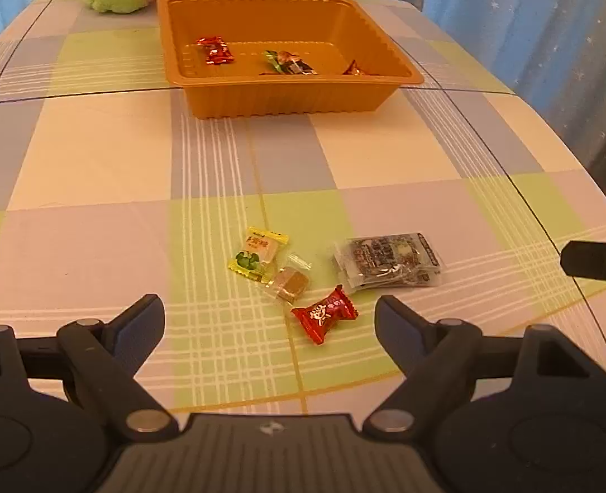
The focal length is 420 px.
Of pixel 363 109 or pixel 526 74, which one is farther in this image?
pixel 526 74

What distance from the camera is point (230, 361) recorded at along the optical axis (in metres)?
0.25

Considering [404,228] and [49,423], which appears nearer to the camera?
[49,423]

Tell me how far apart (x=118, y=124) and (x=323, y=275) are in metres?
0.25

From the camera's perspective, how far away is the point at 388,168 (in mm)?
400

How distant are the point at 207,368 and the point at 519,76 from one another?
1.15 metres

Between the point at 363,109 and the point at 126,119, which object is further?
the point at 363,109

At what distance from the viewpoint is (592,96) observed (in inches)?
37.48

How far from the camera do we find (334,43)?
20.92 inches

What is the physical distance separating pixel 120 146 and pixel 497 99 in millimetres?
520

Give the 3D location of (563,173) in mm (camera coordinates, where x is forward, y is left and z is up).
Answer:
(462, -342, 84)

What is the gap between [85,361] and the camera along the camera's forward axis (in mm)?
76

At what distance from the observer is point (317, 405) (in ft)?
0.80

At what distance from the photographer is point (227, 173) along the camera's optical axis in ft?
1.17

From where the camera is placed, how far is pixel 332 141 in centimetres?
41.3

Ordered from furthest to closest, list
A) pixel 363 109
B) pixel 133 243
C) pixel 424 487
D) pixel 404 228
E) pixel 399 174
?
pixel 363 109, pixel 399 174, pixel 404 228, pixel 133 243, pixel 424 487

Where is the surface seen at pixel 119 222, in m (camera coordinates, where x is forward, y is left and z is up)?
(0.302, 0.142, 0.017)

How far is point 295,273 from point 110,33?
0.45m

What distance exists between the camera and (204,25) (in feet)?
1.52

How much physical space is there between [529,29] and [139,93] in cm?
97.8

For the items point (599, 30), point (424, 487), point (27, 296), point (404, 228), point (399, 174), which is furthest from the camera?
point (599, 30)

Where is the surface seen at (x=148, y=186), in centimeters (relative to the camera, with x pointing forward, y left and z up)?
(33.0, 12.9, 4.9)

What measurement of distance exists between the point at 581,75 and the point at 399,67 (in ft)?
2.98
